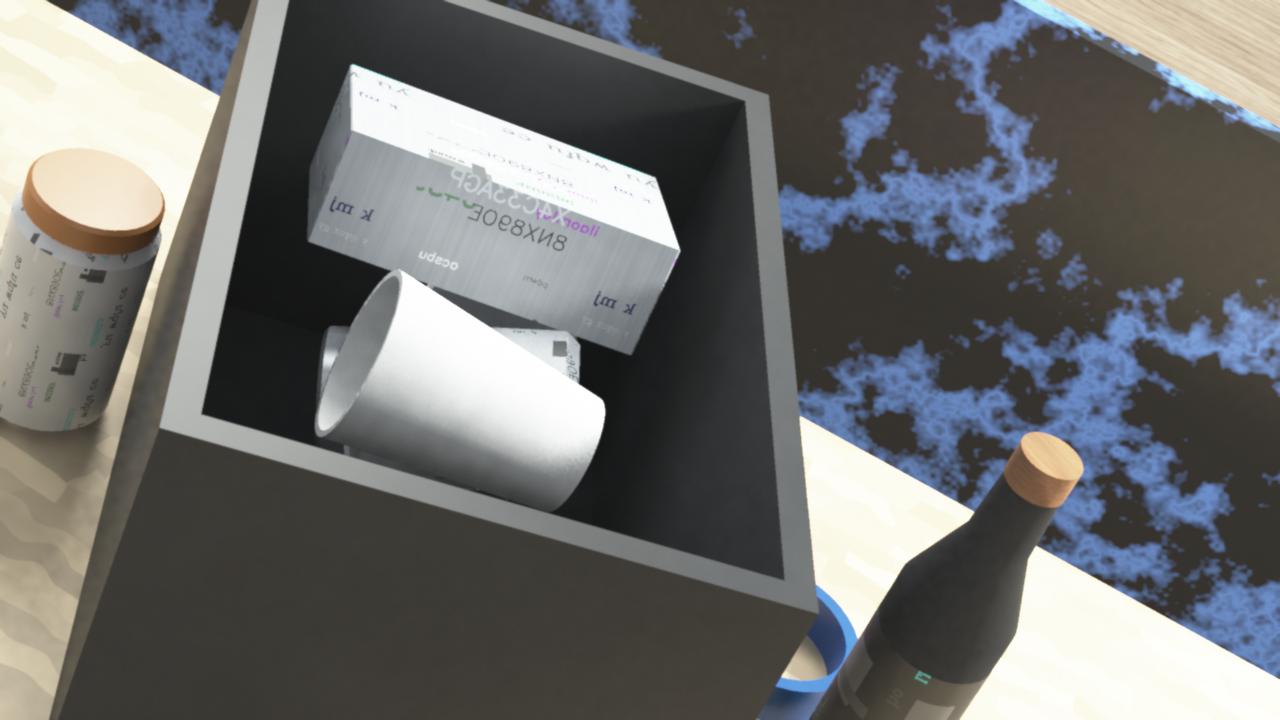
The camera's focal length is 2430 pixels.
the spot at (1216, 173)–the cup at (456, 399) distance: 25.8 in.
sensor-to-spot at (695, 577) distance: 36.4 in.
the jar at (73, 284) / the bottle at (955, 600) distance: 16.8 in.
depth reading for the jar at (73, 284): 43.8 in.
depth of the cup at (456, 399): 39.4 in.
